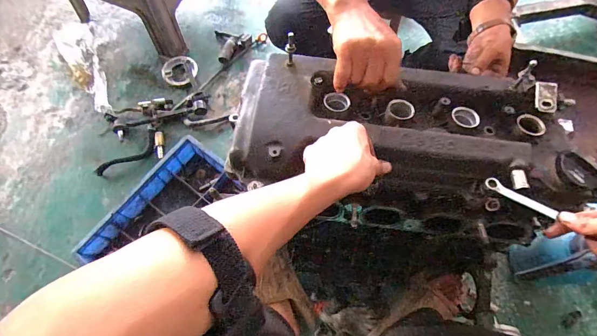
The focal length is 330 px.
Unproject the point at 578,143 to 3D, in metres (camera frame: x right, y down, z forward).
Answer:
(0.904, -0.077, 1.067)

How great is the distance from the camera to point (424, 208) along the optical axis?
18.39 inches

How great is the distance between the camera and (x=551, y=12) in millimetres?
1216

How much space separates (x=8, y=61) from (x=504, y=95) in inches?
62.25

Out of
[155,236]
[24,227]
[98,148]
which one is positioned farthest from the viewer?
[98,148]

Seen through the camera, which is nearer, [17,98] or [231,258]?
[231,258]

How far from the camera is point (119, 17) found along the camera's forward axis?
1.284 metres

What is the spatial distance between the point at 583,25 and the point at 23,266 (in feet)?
6.536

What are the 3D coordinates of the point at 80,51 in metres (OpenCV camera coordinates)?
(-0.807, -0.430, 1.224)

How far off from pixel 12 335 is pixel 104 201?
1009 millimetres

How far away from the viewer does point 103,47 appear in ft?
4.040

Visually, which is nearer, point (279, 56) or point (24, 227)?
point (279, 56)

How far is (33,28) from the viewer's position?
1.236m

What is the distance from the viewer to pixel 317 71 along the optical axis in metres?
0.458

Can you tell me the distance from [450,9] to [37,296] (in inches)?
35.60

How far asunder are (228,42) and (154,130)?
411 millimetres

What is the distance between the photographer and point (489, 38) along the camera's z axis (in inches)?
21.61

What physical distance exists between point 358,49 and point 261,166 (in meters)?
0.183

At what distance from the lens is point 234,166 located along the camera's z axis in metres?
0.438

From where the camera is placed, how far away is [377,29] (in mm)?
392

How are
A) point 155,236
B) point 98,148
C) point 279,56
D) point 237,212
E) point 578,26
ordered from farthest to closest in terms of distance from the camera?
1. point 578,26
2. point 98,148
3. point 279,56
4. point 237,212
5. point 155,236

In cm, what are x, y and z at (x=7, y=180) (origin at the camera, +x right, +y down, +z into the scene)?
(-89.5, 3.9, 101.9)

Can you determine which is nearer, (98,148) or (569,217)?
(569,217)
